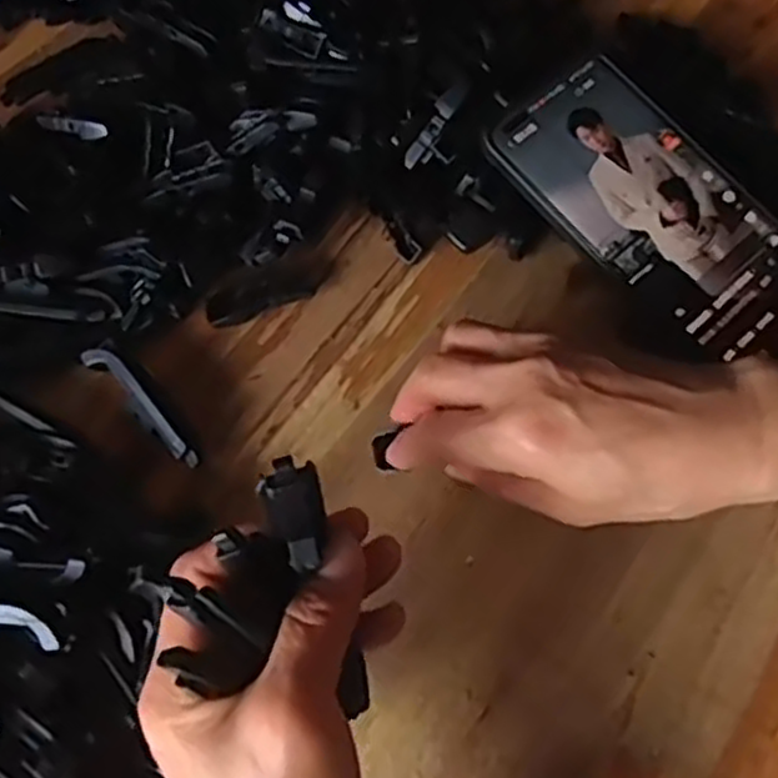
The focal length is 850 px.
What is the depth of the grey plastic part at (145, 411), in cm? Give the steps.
Edge pixels: (91, 348), (201, 462)
Actual size ~ 6.9 cm
Size in pixels = sqrt((201 - 91)**2 + (462 - 348)**2) = 158 px
Depth = focal length * actual size / size in pixels = 850 * 6.9 / 158 = 37.1 cm
